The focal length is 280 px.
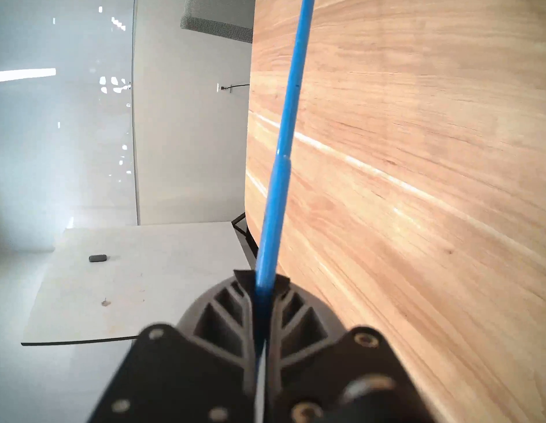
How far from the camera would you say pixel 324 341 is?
76 millimetres

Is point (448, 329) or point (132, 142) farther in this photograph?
point (132, 142)

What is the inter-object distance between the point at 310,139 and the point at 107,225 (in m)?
2.597

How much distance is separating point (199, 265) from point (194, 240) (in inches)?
13.06

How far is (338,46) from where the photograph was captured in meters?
0.355

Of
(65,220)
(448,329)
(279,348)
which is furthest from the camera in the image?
(65,220)

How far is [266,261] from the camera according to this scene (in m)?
0.113

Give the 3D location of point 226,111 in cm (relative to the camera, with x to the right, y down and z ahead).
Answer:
(-40.1, -88.4, 242.1)

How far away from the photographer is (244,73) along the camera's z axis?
2.324 meters

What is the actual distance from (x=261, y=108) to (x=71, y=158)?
2193 millimetres

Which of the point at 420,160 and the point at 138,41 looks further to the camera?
the point at 138,41

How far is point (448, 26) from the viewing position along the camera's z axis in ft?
0.676

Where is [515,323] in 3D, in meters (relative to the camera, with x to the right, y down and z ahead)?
(0.172, 0.080, 0.173)

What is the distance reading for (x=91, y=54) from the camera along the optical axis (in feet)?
6.056

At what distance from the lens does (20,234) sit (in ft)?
7.113

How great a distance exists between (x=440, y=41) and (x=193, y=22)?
875mm

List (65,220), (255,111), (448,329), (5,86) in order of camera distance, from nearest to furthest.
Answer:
1. (448,329)
2. (255,111)
3. (5,86)
4. (65,220)

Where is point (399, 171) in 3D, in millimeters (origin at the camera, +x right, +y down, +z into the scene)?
(126, -40, 275)

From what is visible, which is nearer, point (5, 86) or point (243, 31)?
point (243, 31)

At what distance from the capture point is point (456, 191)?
8.65 inches

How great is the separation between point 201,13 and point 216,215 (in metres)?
2.143

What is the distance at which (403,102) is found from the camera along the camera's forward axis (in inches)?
10.40

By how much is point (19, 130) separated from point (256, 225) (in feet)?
7.704
